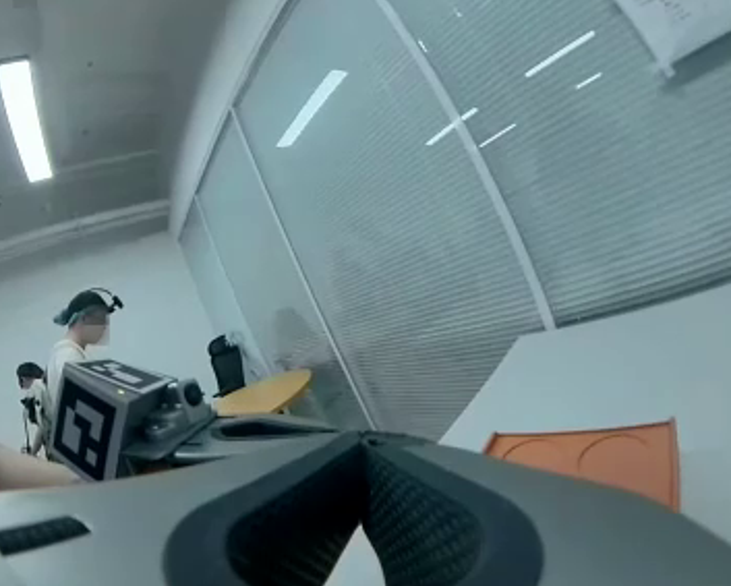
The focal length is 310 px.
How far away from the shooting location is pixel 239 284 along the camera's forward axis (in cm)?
234.3

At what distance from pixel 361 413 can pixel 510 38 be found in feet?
6.019

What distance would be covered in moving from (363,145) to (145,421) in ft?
3.775

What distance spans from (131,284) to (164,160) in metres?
1.436

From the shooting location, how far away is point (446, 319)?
3.744 feet

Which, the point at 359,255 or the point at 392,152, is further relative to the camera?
the point at 359,255

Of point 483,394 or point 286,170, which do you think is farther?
point 286,170

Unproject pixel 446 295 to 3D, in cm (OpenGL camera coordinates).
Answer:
(29.0, -0.9, -110.1)

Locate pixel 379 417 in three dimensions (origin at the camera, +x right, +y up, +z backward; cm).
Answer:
(8.2, -68.8, -166.5)

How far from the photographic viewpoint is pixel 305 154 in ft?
4.405

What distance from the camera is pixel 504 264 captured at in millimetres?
911

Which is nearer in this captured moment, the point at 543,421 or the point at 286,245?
the point at 543,421

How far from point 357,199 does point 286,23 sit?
929mm

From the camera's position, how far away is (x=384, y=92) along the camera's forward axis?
967mm

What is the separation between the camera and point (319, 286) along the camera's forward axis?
160.6 centimetres

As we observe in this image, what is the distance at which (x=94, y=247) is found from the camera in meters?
2.871

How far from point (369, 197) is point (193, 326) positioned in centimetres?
293.9

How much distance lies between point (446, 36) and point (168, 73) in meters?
2.712

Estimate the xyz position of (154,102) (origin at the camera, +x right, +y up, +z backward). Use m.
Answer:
(-2.134, 1.913, -2.450)

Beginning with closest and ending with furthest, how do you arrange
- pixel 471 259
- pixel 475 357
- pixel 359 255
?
pixel 471 259
pixel 475 357
pixel 359 255

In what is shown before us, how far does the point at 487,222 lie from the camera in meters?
0.902

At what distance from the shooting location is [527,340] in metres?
0.866

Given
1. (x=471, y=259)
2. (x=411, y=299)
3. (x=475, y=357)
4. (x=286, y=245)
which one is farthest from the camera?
(x=286, y=245)
